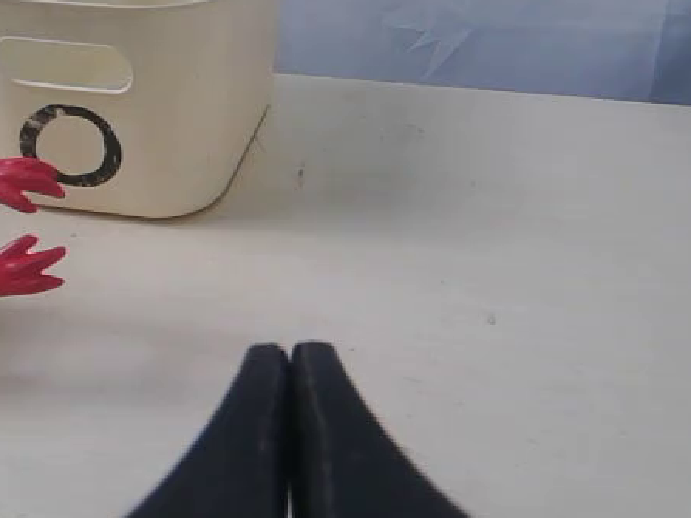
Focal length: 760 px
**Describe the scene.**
A pale, lightly marked surface fills most of the view, with a cream-colored bin at the upper left and a bluish backdrop behind. Two red, pronged shapes poke in from the left edge. Dark gripper fingers reach up from the bottom of the photo.

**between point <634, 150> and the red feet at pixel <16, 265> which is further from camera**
Point <634, 150>

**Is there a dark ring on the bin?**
Yes, on its front.

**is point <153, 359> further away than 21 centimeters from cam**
Yes

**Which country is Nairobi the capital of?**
Kenya.

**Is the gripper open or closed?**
Closed, or nearly so.

